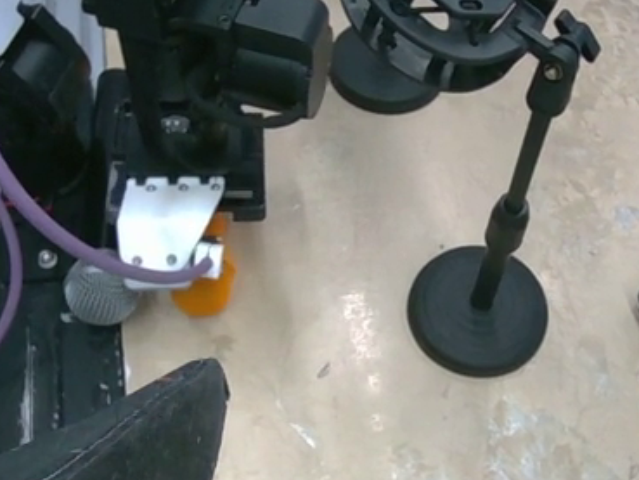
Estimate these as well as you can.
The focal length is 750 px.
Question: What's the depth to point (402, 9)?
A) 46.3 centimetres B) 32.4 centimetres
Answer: B

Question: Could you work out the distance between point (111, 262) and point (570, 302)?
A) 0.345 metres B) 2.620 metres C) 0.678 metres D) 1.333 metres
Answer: A

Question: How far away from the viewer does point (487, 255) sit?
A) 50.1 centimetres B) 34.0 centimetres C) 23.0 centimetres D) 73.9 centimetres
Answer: A

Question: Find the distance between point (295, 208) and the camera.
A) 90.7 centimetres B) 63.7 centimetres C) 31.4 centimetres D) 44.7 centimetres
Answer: B

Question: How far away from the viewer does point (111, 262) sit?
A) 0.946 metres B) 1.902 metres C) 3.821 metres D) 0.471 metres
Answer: D

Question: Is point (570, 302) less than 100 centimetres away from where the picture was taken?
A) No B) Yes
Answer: B

